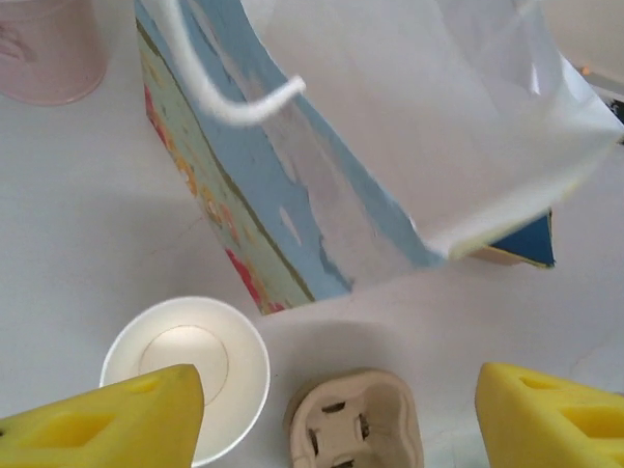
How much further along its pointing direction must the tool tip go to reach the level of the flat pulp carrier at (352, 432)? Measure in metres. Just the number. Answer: 0.163
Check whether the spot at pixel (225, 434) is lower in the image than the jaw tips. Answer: yes
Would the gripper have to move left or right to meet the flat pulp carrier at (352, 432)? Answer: right
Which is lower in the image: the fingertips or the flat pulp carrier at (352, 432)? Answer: the flat pulp carrier at (352, 432)
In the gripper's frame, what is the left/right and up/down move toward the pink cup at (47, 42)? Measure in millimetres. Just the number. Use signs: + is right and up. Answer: (-196, 70)
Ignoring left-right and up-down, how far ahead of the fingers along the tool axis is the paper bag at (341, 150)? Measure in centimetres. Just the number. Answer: 5.4
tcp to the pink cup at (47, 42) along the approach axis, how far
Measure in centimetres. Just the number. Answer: 23.2
